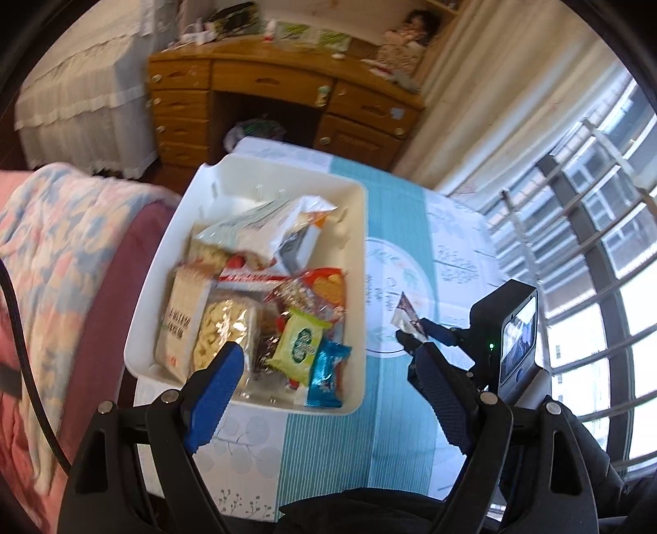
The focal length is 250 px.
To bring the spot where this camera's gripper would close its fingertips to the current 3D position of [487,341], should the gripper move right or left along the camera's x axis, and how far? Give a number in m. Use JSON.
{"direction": "right", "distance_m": 0.110}

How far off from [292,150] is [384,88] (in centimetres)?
54.2

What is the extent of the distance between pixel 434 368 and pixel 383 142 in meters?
1.013

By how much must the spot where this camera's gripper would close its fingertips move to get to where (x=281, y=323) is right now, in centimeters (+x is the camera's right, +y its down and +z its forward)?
(-4.7, 1.2, 12.6)

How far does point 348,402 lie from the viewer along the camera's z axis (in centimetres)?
23.9

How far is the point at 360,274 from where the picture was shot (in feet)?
0.973

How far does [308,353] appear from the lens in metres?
0.244

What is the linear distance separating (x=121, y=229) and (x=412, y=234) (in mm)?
613

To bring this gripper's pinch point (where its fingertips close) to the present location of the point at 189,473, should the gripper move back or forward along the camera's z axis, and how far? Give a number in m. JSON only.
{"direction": "back", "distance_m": 0.087}

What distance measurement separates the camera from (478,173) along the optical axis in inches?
18.50

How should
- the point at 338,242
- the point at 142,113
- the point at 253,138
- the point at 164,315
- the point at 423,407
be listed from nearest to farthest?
the point at 164,315, the point at 423,407, the point at 338,242, the point at 253,138, the point at 142,113

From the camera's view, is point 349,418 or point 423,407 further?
point 423,407

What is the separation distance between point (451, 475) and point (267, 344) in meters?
0.360

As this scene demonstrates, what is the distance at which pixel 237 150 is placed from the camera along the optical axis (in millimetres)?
446

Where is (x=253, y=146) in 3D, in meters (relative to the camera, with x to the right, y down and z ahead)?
(-0.155, -0.279, 0.463)

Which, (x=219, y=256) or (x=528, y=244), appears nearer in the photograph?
(x=219, y=256)

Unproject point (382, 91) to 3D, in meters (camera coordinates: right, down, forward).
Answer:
(0.199, -0.668, 0.705)

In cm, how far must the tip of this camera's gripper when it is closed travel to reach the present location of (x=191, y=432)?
8.3

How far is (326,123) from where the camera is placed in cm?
86.2

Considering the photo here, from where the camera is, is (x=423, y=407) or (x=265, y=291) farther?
(x=423, y=407)

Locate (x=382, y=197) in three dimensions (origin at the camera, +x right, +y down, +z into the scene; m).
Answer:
(0.112, -0.165, 0.488)

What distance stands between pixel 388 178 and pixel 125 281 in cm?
65.5

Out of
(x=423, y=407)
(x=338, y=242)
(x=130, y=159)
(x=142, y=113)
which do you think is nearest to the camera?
(x=423, y=407)

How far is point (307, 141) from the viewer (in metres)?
1.257

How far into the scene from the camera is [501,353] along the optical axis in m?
0.134

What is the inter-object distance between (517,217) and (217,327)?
75.5 cm

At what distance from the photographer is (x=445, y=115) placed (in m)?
0.609
